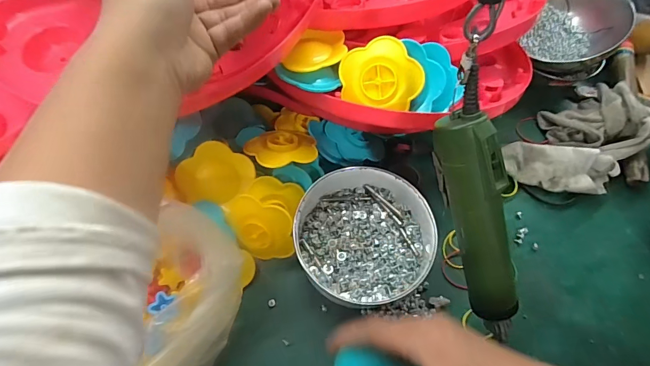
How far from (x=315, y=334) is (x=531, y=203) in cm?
29.8

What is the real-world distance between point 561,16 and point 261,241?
51.5 cm

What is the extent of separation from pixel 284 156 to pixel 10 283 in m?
0.286

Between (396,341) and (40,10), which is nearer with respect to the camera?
(396,341)

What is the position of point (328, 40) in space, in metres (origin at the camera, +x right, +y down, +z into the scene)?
(0.004, -0.149, 0.394)

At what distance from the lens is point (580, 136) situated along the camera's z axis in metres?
0.472

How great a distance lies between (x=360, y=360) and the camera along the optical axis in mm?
283

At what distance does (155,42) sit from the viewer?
0.666ft

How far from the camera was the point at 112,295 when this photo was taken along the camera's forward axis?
6.07 inches

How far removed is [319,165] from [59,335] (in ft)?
1.045

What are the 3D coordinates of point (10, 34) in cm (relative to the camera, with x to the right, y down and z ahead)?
(-29.0, -13.7, 35.2)

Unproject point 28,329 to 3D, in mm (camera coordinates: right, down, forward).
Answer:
(-99, 49, 128)

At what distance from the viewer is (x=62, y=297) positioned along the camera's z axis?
13.8 centimetres

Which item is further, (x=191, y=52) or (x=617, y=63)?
(x=617, y=63)

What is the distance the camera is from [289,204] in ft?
1.333

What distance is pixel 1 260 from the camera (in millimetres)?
132

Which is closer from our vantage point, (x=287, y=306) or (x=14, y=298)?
(x=14, y=298)

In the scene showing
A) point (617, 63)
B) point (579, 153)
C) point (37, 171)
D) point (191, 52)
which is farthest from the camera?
point (617, 63)

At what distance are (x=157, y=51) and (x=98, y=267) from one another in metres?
0.116

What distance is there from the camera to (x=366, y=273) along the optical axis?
0.397 m

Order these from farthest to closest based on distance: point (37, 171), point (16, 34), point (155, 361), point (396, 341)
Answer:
point (16, 34) → point (155, 361) → point (396, 341) → point (37, 171)

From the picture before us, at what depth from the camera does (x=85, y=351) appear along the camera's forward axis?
0.138 metres

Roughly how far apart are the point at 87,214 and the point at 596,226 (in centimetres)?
51.7
